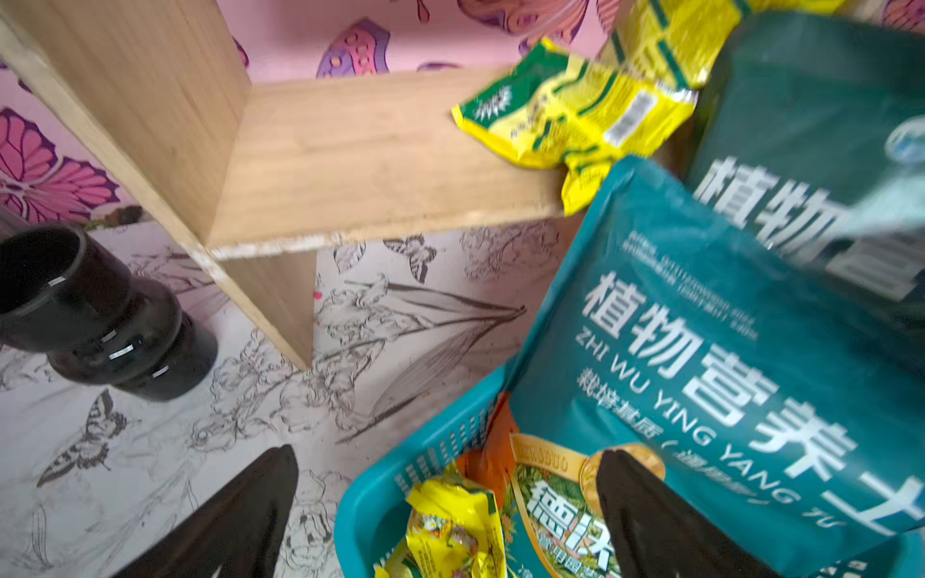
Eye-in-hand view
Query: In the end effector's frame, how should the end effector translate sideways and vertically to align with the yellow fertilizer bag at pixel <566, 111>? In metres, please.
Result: right 0.088 metres, up 0.086 metres
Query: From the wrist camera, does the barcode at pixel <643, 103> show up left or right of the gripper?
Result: right
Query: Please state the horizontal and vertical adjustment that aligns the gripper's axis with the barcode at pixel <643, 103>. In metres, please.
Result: right 0.133 metres, up 0.091 metres
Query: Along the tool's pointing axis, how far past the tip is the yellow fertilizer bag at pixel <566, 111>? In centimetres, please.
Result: approximately 20.3 centimetres
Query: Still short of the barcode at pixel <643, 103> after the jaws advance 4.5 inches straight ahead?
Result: yes
